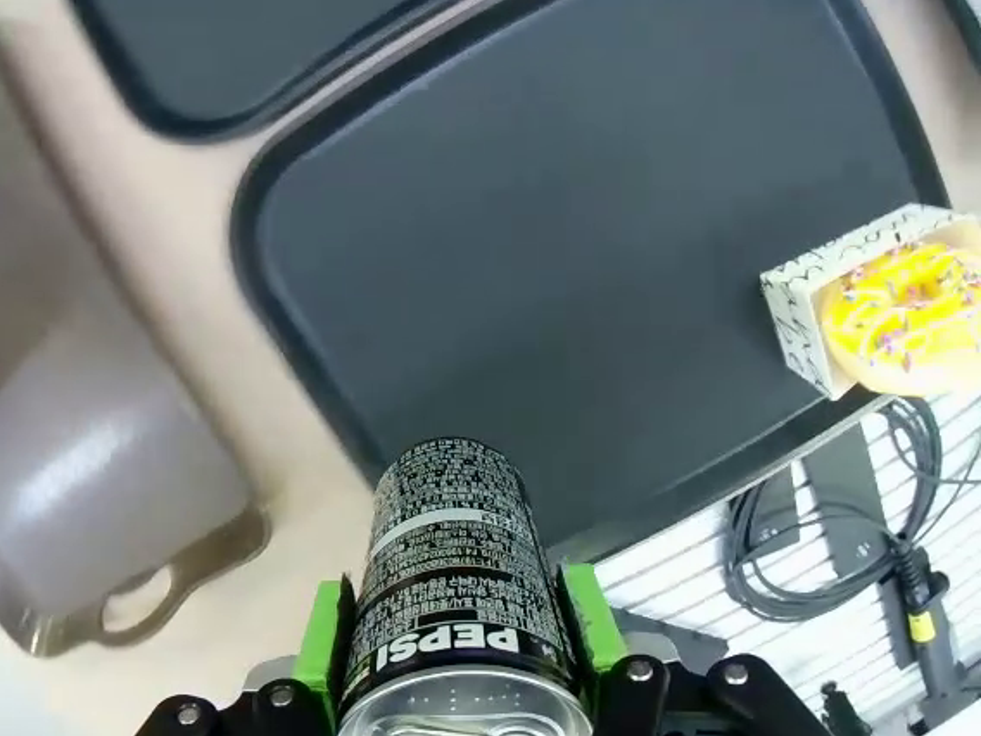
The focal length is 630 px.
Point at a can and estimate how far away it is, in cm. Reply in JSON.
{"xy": [460, 710], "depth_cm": 9.8}
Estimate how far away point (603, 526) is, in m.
0.327
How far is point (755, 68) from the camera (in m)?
0.237
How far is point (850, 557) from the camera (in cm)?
47.5
